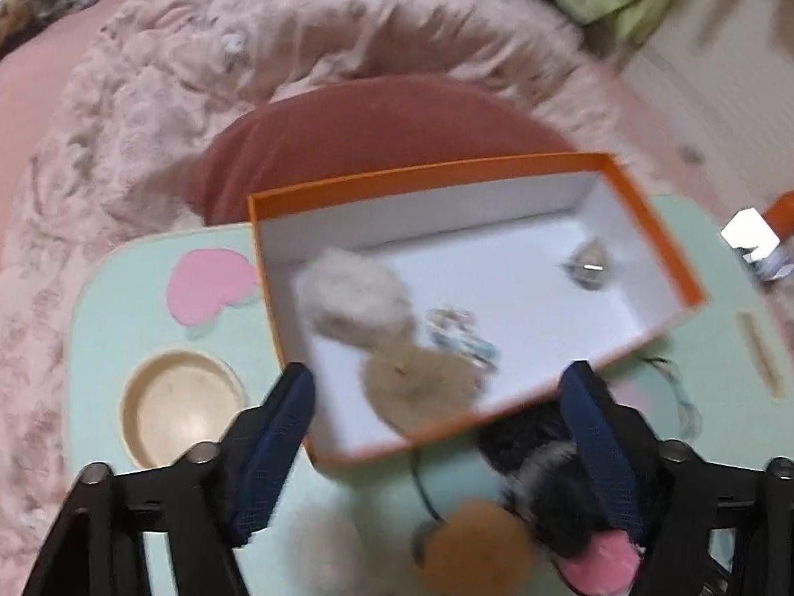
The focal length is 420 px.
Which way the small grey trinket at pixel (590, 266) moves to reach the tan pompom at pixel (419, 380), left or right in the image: left.
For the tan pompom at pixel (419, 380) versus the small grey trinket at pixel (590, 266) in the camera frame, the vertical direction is down.
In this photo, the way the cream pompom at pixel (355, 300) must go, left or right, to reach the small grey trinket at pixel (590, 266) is right.
